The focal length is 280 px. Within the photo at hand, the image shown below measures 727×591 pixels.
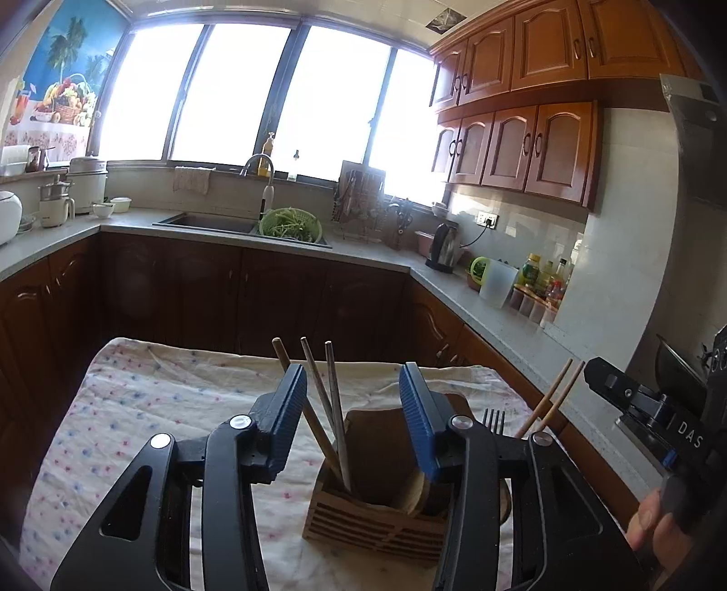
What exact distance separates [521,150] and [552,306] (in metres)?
0.648

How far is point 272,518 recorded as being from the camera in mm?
213

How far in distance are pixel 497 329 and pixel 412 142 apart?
60.04 inches

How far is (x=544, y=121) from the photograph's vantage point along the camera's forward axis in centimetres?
74.3

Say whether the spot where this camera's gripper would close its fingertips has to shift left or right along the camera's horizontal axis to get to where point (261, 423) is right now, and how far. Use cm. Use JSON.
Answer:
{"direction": "left", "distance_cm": 2.7}

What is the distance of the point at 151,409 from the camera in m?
0.284

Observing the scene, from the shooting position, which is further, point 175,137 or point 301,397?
point 175,137

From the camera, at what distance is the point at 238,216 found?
1.462 metres

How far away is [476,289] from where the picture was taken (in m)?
1.093

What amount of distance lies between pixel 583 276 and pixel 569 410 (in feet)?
1.678

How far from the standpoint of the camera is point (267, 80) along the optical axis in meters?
1.348

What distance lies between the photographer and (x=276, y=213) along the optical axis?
1325mm

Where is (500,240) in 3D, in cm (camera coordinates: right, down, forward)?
(83.0, -32.0, 136.4)

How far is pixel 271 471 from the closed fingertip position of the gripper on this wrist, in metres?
0.069

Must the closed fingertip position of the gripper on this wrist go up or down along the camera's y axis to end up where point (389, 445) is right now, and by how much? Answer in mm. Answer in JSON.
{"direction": "down", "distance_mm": 84}

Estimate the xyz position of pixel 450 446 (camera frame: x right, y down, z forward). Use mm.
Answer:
(31, 44, 72)

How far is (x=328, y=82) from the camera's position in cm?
143.4

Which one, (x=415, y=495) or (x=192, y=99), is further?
(x=192, y=99)

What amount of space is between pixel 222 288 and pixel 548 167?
1.388 metres

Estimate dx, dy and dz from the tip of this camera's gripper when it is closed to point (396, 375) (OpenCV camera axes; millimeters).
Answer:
(83, 102, 350)

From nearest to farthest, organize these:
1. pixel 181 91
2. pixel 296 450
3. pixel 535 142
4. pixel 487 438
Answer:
pixel 487 438, pixel 296 450, pixel 535 142, pixel 181 91

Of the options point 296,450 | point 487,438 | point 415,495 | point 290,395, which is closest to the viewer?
point 487,438

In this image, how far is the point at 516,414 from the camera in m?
0.446

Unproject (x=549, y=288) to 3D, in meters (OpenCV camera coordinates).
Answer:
(0.833, -0.042, 0.954)

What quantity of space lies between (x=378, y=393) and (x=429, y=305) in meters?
0.653

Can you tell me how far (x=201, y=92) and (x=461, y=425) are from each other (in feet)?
6.856
